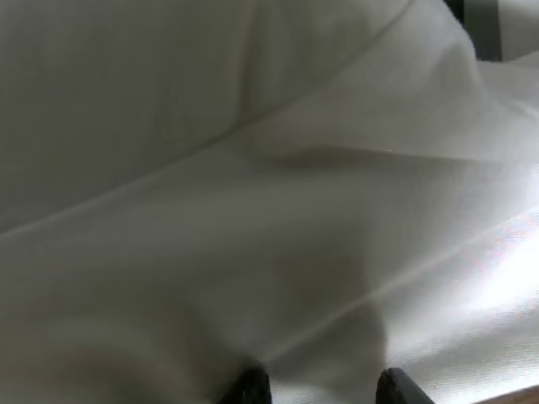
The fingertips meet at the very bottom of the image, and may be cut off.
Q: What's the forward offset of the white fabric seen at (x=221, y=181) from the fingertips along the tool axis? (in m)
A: Approx. 0.010 m.
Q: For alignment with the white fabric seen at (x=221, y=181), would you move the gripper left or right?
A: Left.
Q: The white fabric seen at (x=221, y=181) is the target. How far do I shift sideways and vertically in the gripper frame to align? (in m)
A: Left 0.019 m, up 0.045 m.
